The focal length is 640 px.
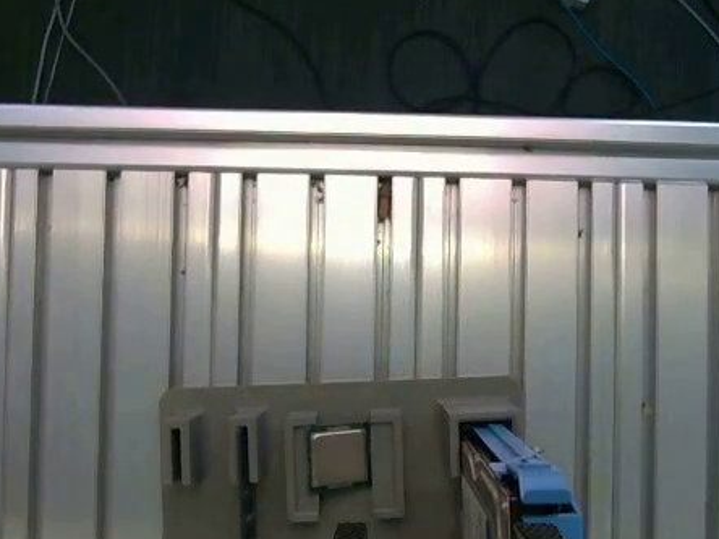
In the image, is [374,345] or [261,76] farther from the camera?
[261,76]

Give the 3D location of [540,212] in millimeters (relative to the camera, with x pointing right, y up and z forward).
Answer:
(108, 34, 379)

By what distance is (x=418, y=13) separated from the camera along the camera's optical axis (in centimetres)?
125.1

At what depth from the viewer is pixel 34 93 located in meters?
1.277

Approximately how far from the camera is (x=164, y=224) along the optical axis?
38.5 centimetres

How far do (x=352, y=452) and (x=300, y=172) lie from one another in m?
0.166

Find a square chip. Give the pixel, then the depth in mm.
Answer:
(339, 457), 354 mm

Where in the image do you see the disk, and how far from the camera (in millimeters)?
[506, 502], 217 millimeters

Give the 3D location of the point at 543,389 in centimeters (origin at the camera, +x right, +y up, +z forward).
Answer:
(10.8, -7.1, 36.9)

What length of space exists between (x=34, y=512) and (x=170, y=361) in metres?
0.118

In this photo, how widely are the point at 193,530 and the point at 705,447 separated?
303mm

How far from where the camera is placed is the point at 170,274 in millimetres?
383

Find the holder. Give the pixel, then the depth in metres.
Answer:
[339,410], 0.363 metres

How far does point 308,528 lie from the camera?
35.9cm

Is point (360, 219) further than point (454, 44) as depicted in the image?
No

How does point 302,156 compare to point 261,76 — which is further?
point 261,76

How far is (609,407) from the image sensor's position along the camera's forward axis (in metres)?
0.368

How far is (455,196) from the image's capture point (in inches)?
15.20

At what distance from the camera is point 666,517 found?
36.0 centimetres

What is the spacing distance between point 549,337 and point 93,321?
268mm
